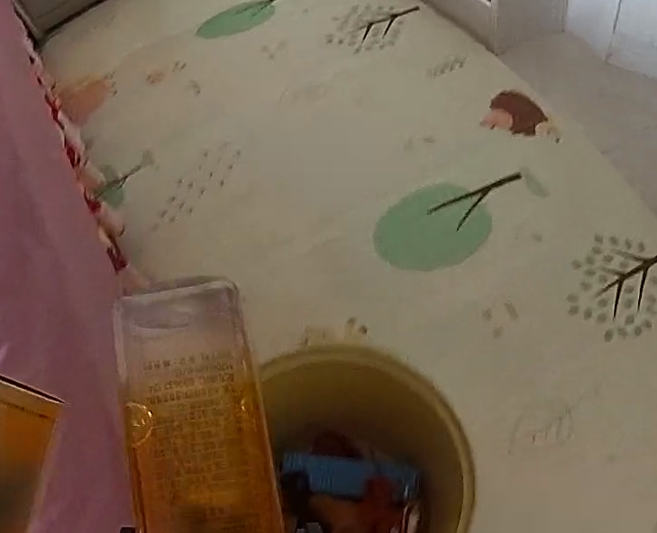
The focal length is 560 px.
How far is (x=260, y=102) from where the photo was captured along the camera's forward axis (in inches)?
44.14

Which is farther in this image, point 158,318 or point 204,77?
point 204,77

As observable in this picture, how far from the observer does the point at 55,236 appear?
498 mm

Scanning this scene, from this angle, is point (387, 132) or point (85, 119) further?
point (85, 119)

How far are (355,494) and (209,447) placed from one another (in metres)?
0.595

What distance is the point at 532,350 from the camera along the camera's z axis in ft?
2.647

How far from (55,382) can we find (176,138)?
847mm

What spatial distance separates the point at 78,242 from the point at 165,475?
0.523 meters

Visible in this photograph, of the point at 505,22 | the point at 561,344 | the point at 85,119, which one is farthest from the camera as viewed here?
the point at 85,119

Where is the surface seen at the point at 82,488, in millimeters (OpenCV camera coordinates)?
(-149, 133, 293)

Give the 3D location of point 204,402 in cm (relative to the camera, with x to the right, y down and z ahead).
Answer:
(-2.7, 2.9, 11.4)

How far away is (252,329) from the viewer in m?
0.867

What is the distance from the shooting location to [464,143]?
1.010m

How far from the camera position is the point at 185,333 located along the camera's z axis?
0.407 ft

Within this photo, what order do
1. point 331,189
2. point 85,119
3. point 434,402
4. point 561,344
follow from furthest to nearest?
1. point 85,119
2. point 331,189
3. point 561,344
4. point 434,402

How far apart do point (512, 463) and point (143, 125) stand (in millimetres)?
968

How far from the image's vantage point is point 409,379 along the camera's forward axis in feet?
1.748

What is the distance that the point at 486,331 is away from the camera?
0.829 metres

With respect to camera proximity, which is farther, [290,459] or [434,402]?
[290,459]

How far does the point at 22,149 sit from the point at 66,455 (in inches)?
16.11

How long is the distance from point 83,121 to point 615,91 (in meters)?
1.196

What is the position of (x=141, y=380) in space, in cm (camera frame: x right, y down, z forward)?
(-4.1, 2.5, 11.6)

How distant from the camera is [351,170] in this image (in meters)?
1.003
